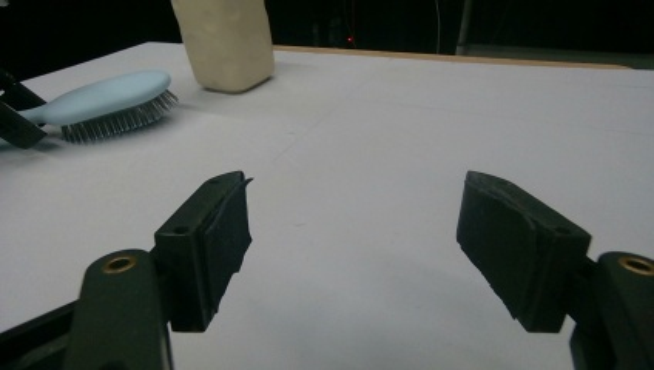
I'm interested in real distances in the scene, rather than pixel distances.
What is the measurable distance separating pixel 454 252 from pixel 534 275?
0.106 metres

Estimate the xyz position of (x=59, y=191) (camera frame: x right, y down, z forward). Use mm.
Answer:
(-200, 5, 249)

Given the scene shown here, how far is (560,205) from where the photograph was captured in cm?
19.6

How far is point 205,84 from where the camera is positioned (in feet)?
1.299

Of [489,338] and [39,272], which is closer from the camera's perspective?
[489,338]

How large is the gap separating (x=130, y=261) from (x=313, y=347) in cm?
9.5

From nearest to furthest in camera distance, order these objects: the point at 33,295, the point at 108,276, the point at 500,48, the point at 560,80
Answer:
the point at 108,276 < the point at 33,295 < the point at 560,80 < the point at 500,48

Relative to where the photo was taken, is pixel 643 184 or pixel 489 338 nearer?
pixel 489 338

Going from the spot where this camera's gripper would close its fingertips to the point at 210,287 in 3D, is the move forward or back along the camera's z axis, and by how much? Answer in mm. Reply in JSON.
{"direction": "back", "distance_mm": 40}

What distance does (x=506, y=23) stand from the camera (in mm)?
1430

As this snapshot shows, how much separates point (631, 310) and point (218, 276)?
3.04 inches

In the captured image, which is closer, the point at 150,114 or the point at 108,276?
the point at 108,276

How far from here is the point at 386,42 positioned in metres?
1.750

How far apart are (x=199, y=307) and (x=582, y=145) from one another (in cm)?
28.4

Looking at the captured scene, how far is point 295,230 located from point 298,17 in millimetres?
1812

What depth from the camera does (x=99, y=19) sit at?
1.055m

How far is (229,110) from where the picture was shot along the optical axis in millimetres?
352

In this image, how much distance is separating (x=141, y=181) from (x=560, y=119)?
0.344m

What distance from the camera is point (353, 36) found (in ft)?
6.193

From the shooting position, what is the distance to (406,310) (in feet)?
0.490

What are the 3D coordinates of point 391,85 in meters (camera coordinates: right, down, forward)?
(0.072, -0.110, 0.372)

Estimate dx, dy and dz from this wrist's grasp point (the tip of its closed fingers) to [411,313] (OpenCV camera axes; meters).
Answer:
(0.029, 0.051, 0.035)

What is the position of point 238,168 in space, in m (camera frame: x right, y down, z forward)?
(-0.067, -0.012, 0.256)

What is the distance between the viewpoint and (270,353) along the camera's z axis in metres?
0.138

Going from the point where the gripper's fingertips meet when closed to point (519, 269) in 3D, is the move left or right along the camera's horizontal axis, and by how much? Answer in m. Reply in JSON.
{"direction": "right", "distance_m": 0.035}

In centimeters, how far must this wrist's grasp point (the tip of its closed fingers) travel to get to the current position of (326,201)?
10.5

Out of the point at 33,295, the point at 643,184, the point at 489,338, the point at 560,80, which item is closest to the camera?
the point at 489,338
